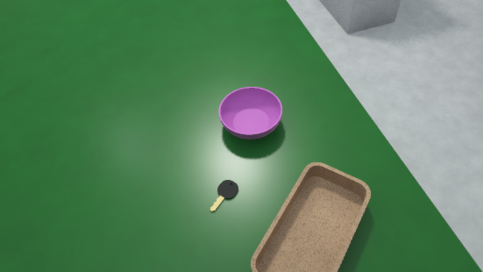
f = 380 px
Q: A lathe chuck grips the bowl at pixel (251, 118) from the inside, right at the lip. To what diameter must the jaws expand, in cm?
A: approximately 9 centimeters
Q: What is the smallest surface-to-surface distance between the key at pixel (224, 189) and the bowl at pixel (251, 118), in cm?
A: approximately 6 centimeters
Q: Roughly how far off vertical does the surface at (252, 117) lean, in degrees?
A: approximately 90 deg
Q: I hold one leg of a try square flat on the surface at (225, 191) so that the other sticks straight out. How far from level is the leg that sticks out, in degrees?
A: approximately 90 deg
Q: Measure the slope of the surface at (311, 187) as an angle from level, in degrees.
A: approximately 0 deg
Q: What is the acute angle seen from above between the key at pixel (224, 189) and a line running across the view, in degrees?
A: approximately 56 deg
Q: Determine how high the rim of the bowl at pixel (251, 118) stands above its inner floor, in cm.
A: approximately 3 centimeters
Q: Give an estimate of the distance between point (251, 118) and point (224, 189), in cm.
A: approximately 13 centimeters
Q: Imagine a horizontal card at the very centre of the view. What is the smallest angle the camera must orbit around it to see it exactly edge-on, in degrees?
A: approximately 52 deg
